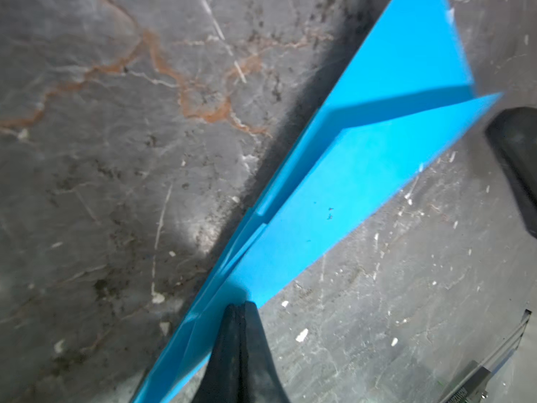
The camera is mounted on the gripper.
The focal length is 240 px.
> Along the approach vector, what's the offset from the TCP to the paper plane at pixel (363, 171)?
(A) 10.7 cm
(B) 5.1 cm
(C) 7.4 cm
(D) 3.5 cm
(D)
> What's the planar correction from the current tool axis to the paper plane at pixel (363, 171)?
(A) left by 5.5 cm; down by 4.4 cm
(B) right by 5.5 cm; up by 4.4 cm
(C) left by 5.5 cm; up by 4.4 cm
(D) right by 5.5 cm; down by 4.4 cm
(B)
